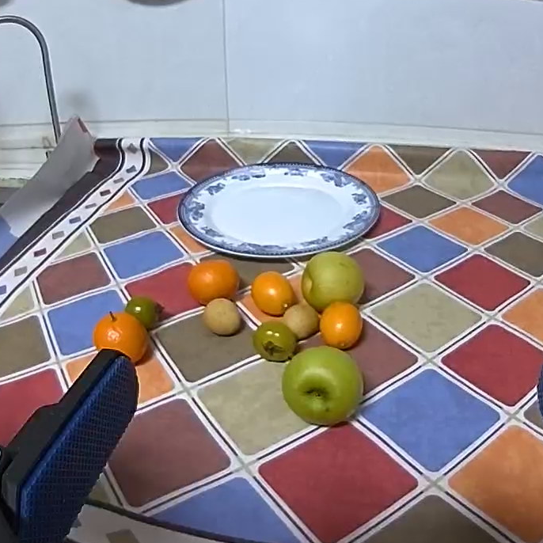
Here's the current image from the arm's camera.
Query: Planning a pinch grasp on one of the round fruits: how wide is it?
Result: 4.9 centimeters
Query: So which is further, the plate or the round fruits?
Result: the plate
